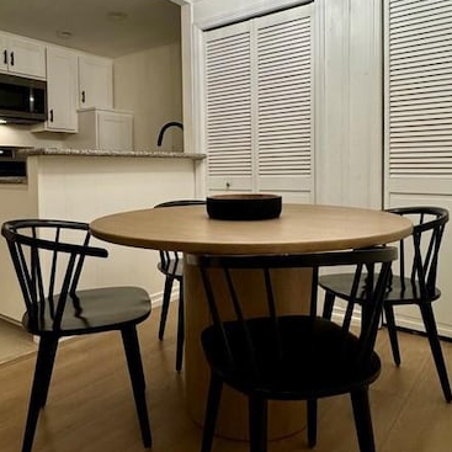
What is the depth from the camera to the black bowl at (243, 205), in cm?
155.6
